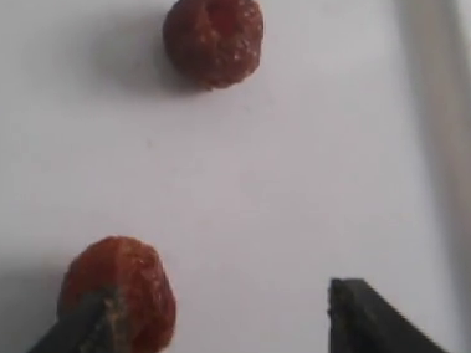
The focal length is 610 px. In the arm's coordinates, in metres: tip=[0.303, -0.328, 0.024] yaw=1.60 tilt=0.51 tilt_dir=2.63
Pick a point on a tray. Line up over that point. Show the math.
Tray: at (469, 118)
Spot straight below the gripper: (180, 297)
Offset right in the image: about 0.086 m
Offset up in the image: about 0.049 m
Image right, in the arm's axes = (cos(yaw), sin(yaw)) = (cos(1.60), sin(1.60)) = (-0.029, 1.000)
Image up, in the arm's axes = (-sin(yaw), cos(yaw)) = (-1.000, -0.029)
Move = offset right * image right + offset up * image up = 0.086 * (-0.029, 1.000) + 0.049 * (-1.000, -0.029) = (-0.051, 0.085) m
Target = tip + move = (0.303, -0.328) + (-0.051, 0.085) = (0.252, -0.243) m
Distance to move = sqrt((-0.051)^2 + 0.085^2) = 0.099 m
Already lined up (within 0.02 m)? 0.099 >= 0.02, so no
